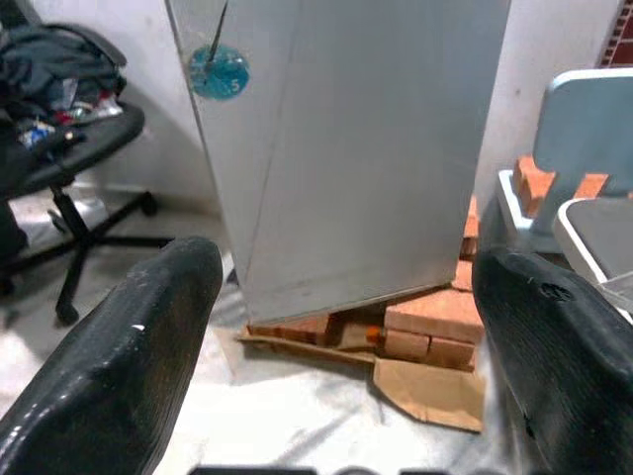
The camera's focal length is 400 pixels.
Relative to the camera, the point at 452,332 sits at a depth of eight hundred forty-one millimetres.
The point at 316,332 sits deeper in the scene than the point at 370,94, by three hundred eighty-two millimetres.
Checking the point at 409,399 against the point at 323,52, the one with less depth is the point at 323,52.
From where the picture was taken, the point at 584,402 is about sixty-two millimetres away.
